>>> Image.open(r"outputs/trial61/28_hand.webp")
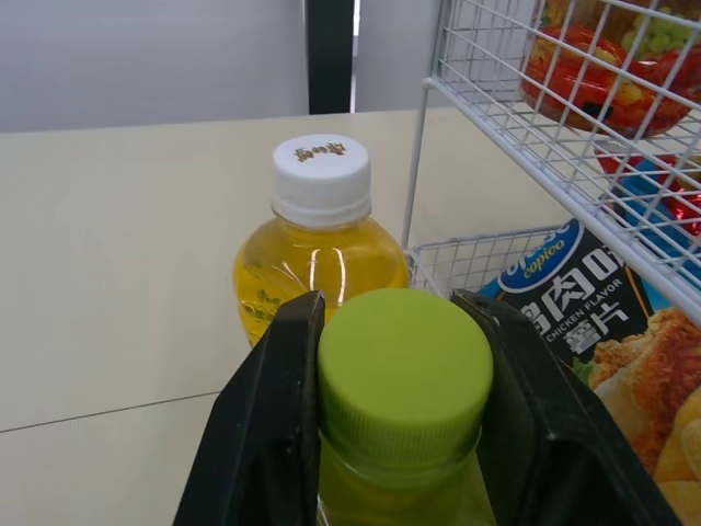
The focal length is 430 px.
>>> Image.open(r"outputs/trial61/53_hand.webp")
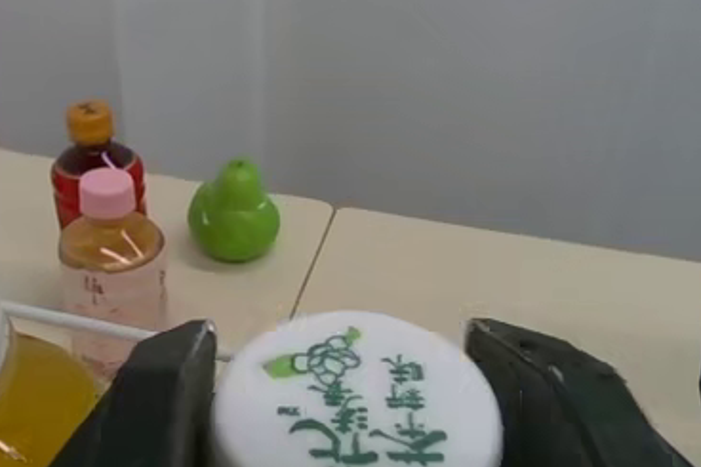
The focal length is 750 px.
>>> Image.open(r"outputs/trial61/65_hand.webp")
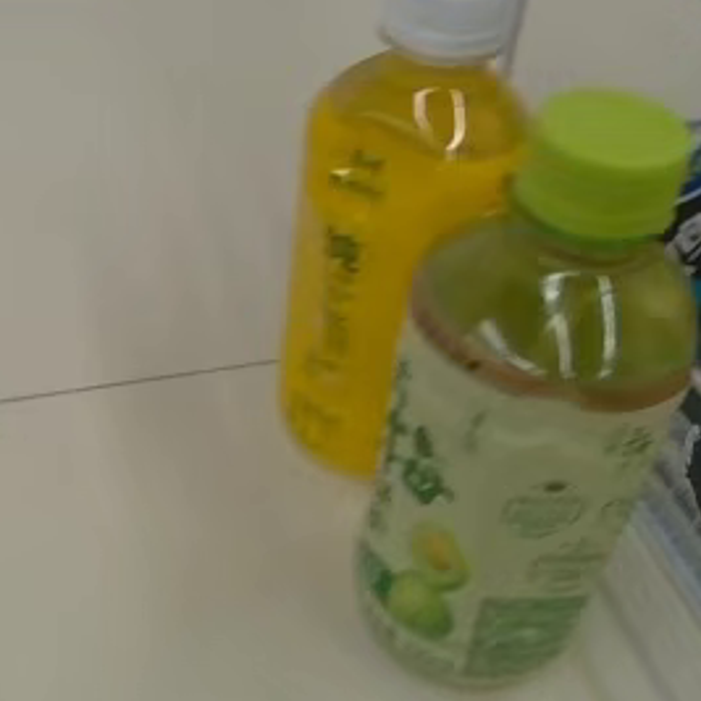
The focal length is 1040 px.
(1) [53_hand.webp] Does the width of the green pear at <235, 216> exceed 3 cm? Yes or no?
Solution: yes
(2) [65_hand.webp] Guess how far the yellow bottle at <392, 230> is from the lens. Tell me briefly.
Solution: The distance between the lens and the yellow bottle at <392, 230> is 26.4 cm.
